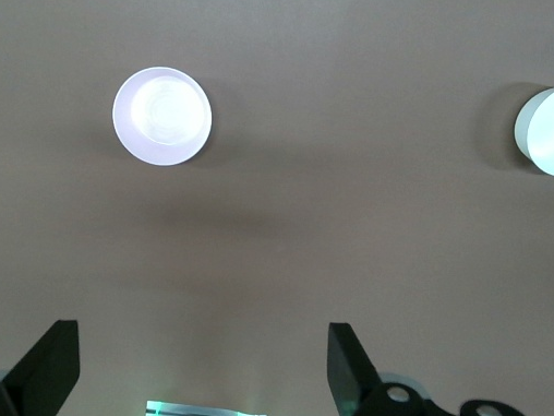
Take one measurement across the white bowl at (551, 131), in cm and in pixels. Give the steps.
Actual size ~ 10.5 cm
Opposite edges: (545, 90), (545, 174)
Apparent size = 174 - 90 = 84 px
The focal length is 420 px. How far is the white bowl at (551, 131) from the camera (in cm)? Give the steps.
Distance from the camera = focal length * actual size / apparent size = 420 * 10.5 / 84 = 52.5 cm
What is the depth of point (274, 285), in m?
0.630
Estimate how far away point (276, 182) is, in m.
0.585
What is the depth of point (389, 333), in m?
0.654
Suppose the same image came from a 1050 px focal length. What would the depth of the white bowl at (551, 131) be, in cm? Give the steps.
Distance from the camera = focal length * actual size / apparent size = 1050 * 10.5 / 84 = 131.2 cm
